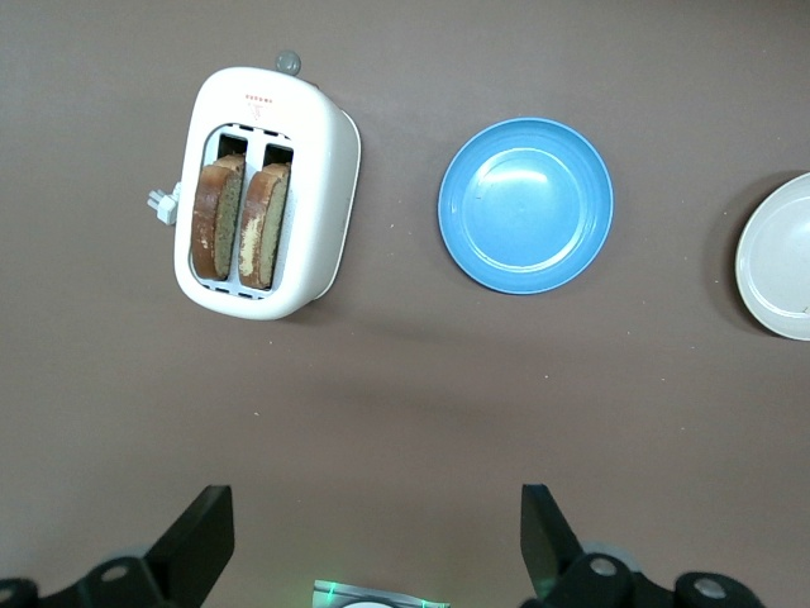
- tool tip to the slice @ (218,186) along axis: 9 inches
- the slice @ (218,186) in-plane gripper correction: left 5 inches, then up 5 inches
